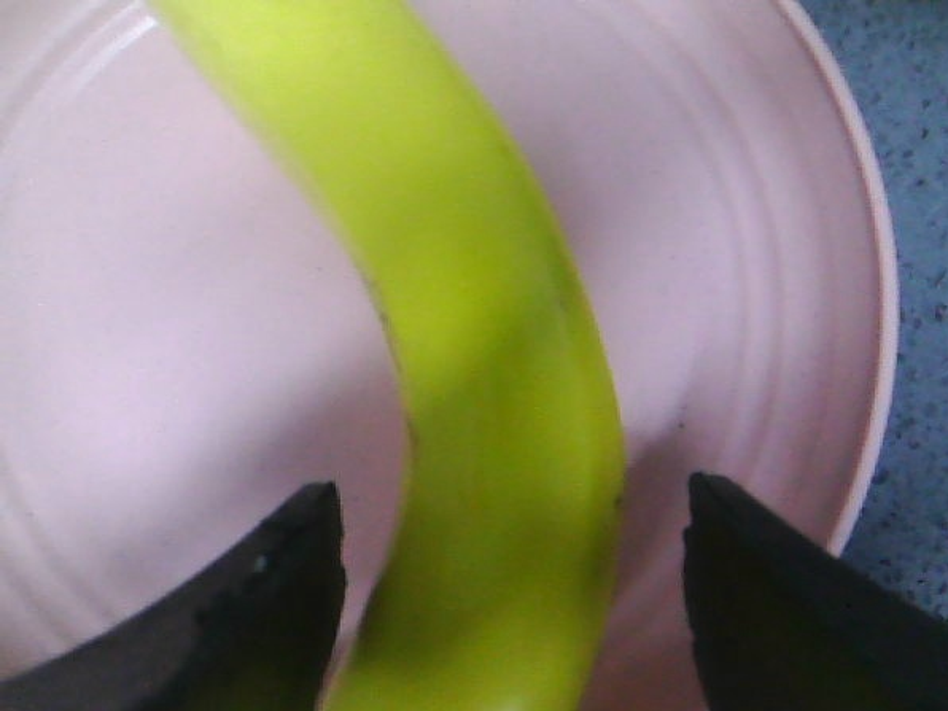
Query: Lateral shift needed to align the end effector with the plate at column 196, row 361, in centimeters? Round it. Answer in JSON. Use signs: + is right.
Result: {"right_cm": -6}
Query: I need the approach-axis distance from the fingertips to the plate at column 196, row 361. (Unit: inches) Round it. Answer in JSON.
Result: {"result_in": 2}
